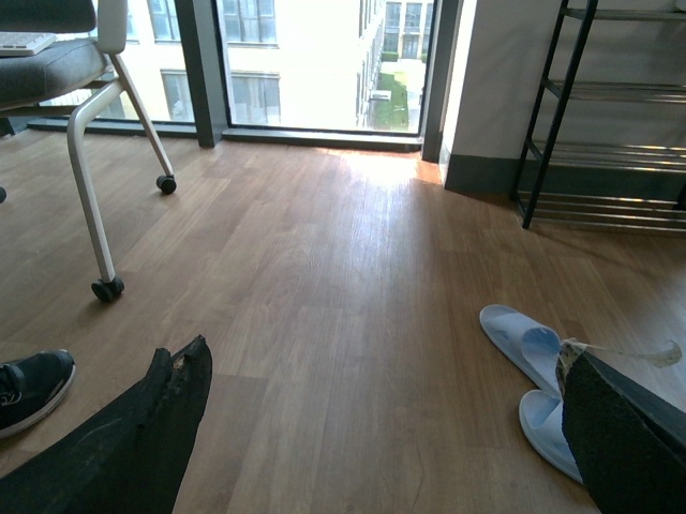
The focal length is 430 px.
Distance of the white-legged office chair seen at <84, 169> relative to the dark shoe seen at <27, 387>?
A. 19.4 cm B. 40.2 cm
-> B.
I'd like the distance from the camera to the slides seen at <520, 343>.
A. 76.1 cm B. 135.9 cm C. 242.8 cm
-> A.
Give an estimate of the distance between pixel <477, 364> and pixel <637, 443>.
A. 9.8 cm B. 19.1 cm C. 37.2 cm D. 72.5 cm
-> D.
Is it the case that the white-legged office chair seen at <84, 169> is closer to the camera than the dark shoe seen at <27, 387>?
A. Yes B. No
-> B.
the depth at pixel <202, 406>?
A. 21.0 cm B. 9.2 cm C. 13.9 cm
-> B.
